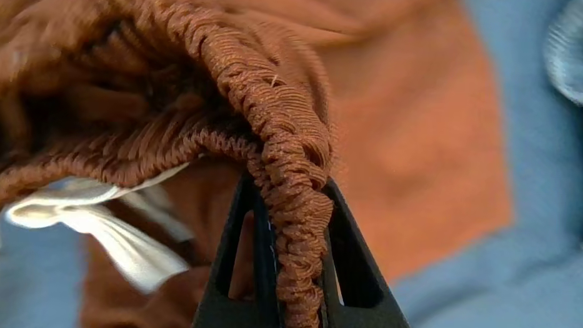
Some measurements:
1. Give me the range from the camera to the spot at pixel (541, 54). Reply in plain English.
In camera coordinates, the spot at pixel (541, 54) has a depth of 41.3 centimeters.
2. Give me the range from the camera to the spot at pixel (470, 296). Reply in plain English.
In camera coordinates, the spot at pixel (470, 296) has a depth of 38.8 centimeters.
3. Give me the range from the camera to the spot at pixel (568, 142). Reply in plain English.
In camera coordinates, the spot at pixel (568, 142) has a depth of 42.6 centimeters.
4. Give me the range from the camera to the spot at pixel (0, 314). Reply in plain English.
In camera coordinates, the spot at pixel (0, 314) has a depth of 24.3 centimeters.
5. Give me the range from the camera to the spot at pixel (51, 257). Reply in plain English.
In camera coordinates, the spot at pixel (51, 257) has a depth of 24.8 centimeters.
6. Give me the range from the camera to the spot at pixel (572, 72). Reply in plain English.
In camera coordinates, the spot at pixel (572, 72) has a depth of 41.9 centimeters.
